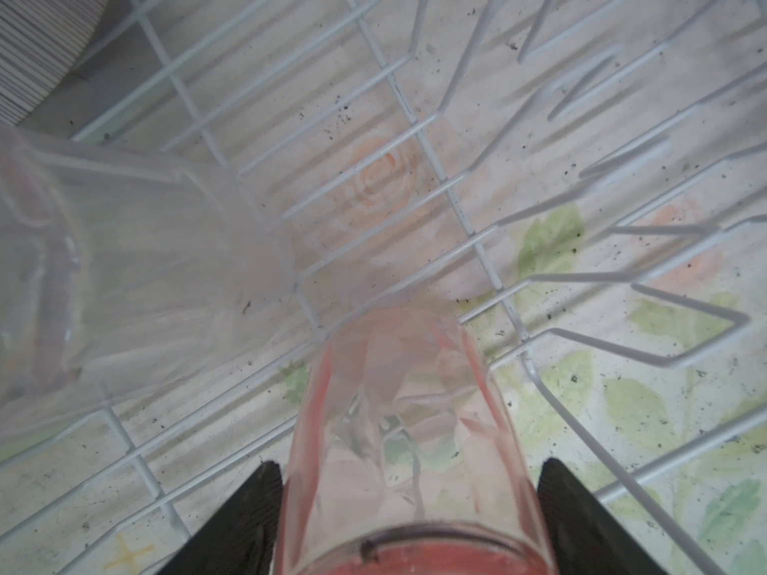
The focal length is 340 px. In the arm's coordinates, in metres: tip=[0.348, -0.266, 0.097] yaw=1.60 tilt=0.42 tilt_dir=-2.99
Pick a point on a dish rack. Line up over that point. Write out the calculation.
Dish rack: at (676, 149)
Where the gripper would land: (417, 384)
Offset right in the picture ~ 0.126 m
Offset up in the picture ~ 0.110 m
Picture right, in the arm's axes = (cos(yaw), sin(yaw)) = (cos(1.60), sin(1.60)) = (-0.029, 1.000)
Picture up, in the arm's axes = (-sin(yaw), cos(yaw)) = (-1.000, -0.029)
Move = offset right * picture right + offset up * picture up = 0.126 * (-0.029, 1.000) + 0.110 * (-1.000, -0.029) = (-0.114, 0.123) m
Goal = tip + move = (0.348, -0.266) + (-0.114, 0.123) = (0.234, -0.143) m
Length of the move = sqrt((-0.114)**2 + 0.123**2) = 0.168 m
Already lined up (within 0.02 m)? 0.168 >= 0.02, so no
